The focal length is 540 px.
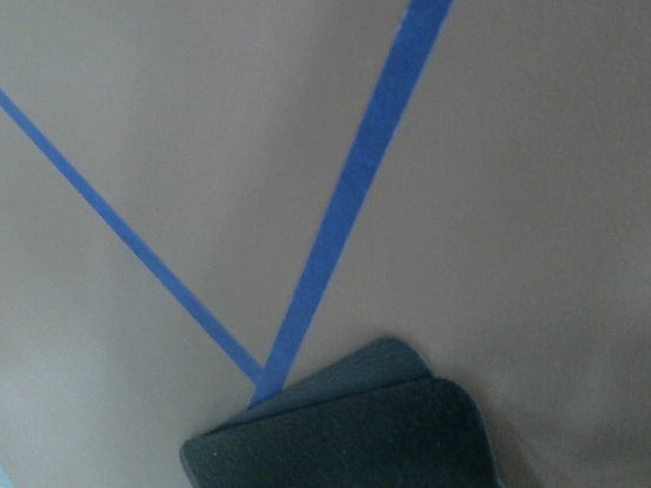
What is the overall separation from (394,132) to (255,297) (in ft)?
0.277

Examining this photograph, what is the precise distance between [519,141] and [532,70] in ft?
0.049

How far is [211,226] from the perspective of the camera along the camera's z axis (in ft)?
0.650

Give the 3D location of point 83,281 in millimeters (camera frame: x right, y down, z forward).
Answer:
(-130, 20, 285)

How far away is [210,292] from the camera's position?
210 mm

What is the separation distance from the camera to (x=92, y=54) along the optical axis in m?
0.220

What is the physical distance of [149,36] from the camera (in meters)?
0.192

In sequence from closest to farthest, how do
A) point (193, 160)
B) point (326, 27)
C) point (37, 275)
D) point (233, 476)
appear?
1. point (326, 27)
2. point (193, 160)
3. point (233, 476)
4. point (37, 275)

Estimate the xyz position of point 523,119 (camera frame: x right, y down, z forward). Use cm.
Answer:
(4.2, -2.7, 11.6)

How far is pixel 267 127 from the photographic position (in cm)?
16.6

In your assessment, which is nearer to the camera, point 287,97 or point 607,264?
point 607,264

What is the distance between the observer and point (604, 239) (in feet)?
0.368

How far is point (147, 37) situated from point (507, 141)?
138mm

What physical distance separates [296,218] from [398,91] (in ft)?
0.176

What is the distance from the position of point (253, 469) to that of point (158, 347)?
0.073m

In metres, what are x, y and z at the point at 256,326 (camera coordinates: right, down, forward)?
(-0.025, 0.030, 0.196)

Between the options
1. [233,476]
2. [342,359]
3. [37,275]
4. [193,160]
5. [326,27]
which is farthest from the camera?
[37,275]

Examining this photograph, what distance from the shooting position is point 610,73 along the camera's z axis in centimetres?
10.3

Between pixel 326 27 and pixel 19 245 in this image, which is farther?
pixel 19 245

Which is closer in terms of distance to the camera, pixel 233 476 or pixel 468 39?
pixel 468 39

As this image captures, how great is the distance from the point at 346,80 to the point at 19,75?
21.2 centimetres

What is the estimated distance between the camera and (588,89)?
4.19 inches

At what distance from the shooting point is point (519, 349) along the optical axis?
13.1cm
